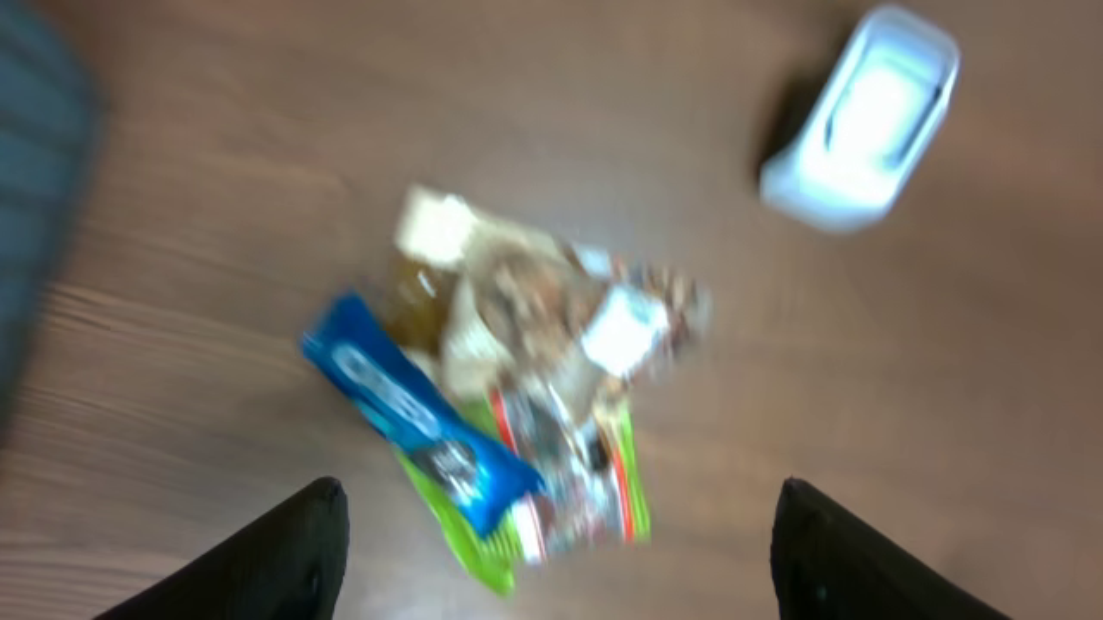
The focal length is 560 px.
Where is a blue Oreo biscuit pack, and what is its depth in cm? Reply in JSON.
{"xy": [469, 464], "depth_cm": 34.6}
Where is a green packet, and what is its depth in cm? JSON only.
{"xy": [588, 514], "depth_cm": 40.7}
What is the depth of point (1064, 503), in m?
0.545
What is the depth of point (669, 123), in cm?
45.3
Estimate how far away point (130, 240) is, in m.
0.372
